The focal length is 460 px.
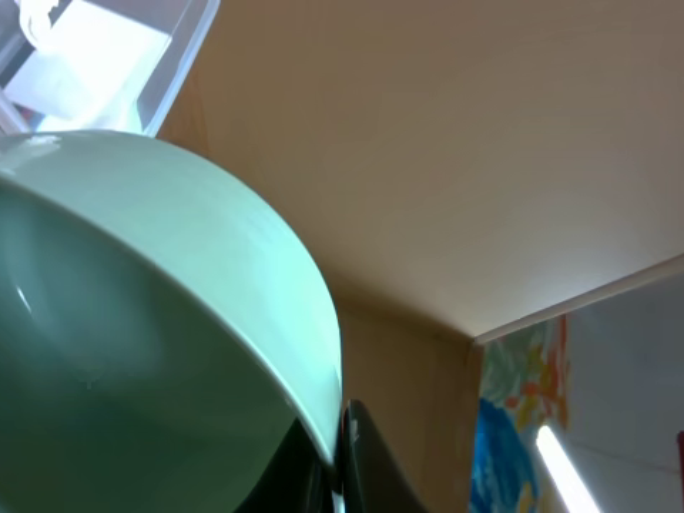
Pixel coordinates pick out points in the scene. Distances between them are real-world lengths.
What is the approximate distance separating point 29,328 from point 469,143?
543 millimetres

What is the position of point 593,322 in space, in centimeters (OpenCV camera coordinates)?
(123.0, 32.4, 225.6)

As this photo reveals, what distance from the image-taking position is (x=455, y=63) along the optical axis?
493 millimetres

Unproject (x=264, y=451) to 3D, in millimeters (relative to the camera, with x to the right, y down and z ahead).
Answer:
(-22, 56, 132)

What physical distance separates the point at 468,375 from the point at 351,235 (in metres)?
0.53

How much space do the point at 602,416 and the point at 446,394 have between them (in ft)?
4.67

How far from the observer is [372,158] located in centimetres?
66.5

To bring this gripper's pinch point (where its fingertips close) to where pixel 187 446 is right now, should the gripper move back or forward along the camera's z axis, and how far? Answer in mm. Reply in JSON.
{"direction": "forward", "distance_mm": 38}

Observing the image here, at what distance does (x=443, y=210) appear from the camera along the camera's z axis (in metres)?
0.72

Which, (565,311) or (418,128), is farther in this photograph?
(565,311)

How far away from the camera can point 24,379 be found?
0.405ft

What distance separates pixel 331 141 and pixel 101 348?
1.846ft

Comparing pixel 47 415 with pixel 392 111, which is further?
pixel 392 111

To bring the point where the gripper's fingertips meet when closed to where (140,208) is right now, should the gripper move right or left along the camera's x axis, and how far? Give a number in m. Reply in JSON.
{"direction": "left", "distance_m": 0.028}

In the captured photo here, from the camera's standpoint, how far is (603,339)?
2.21 metres

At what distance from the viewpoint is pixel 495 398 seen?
2319 millimetres

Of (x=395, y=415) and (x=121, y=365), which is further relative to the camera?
(x=395, y=415)

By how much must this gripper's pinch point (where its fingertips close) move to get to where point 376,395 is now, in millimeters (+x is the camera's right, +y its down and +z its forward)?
(86, 300, 1018)

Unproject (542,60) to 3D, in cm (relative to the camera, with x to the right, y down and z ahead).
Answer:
(20.0, -19.6, 46.0)

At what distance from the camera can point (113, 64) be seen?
0.844ft

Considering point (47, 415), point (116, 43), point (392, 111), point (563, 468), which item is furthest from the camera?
point (563, 468)

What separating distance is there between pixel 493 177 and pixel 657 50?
0.23 meters

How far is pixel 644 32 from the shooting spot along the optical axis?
1.319 feet

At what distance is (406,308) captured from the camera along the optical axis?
107.9 centimetres

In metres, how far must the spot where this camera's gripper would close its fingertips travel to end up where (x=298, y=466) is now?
0.03

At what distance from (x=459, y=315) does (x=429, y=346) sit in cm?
15.1

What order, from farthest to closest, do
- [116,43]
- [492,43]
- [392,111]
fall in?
[392,111] > [492,43] > [116,43]
